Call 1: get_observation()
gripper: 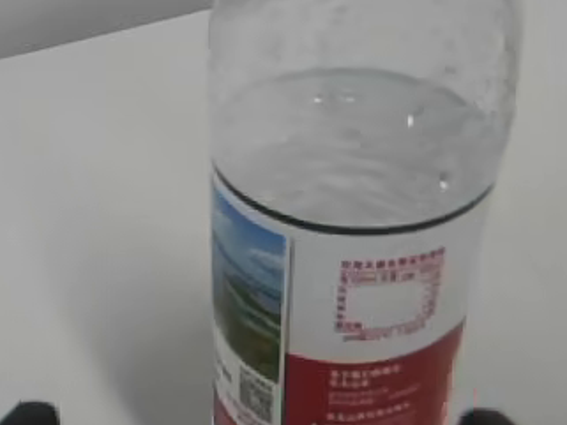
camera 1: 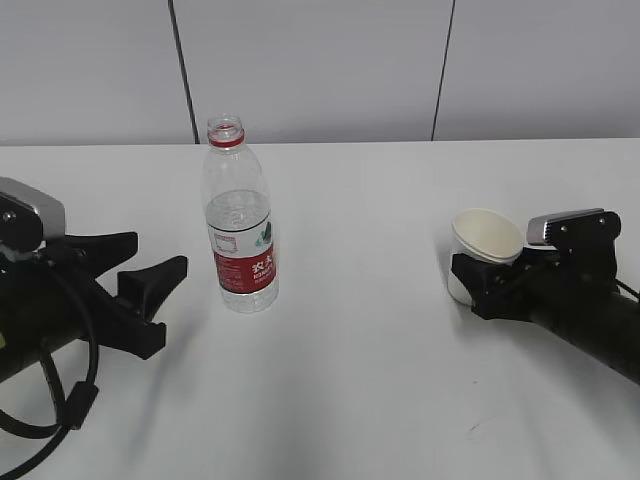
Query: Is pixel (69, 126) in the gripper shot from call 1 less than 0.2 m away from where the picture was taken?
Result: no
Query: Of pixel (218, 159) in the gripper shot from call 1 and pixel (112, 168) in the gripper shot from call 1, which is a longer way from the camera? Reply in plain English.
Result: Pixel (112, 168) in the gripper shot from call 1, it's more distant.
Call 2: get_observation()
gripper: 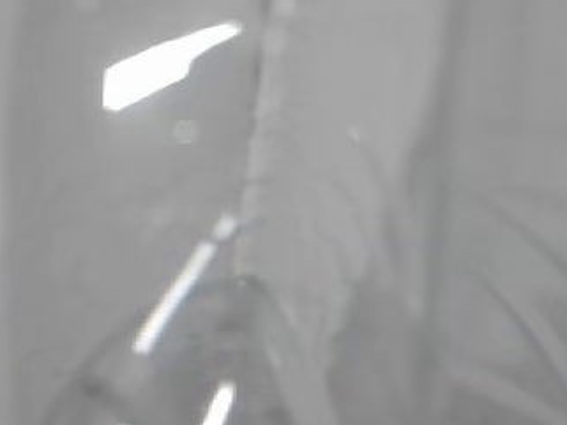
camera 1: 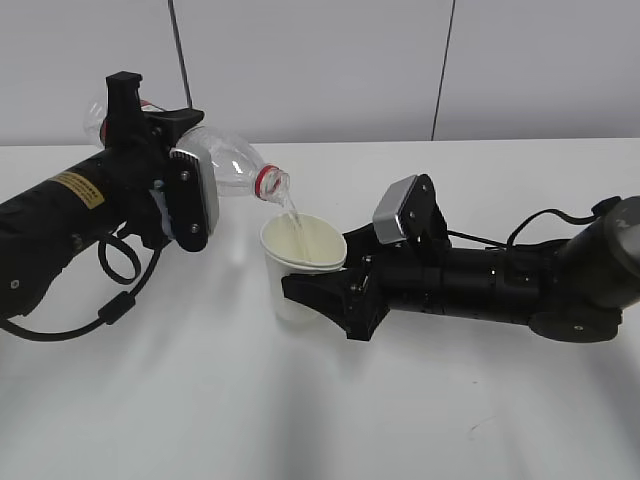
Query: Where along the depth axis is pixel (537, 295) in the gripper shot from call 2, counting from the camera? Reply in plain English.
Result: Maybe 0.289 m.
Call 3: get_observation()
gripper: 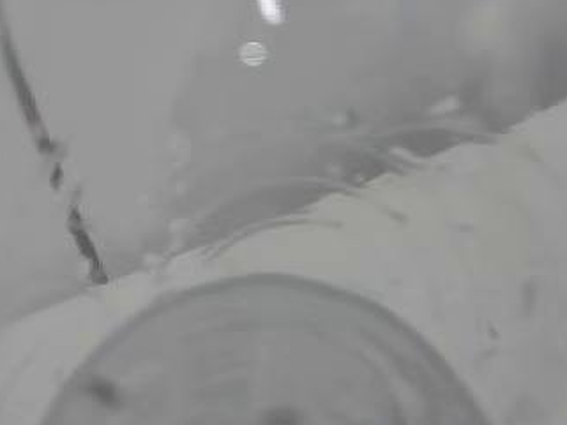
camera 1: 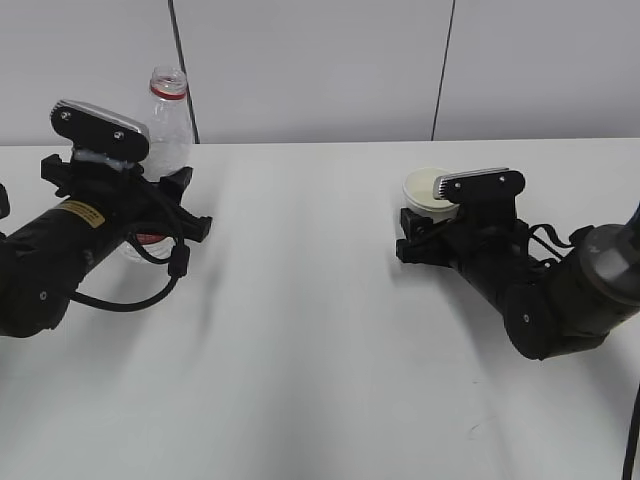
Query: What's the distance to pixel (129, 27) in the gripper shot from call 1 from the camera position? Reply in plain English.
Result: Approximately 0.550 m.
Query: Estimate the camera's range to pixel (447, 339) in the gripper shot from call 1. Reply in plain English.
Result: That's 0.189 m.
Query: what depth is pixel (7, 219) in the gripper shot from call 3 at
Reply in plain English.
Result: Pixel (7, 219) in the gripper shot from call 3 sits about 0.362 m away.
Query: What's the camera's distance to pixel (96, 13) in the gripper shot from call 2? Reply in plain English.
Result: It's 0.281 m away.
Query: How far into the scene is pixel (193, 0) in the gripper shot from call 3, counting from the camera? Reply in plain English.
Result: 0.354 m.
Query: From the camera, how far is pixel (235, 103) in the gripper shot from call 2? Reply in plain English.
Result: 0.281 m or so.
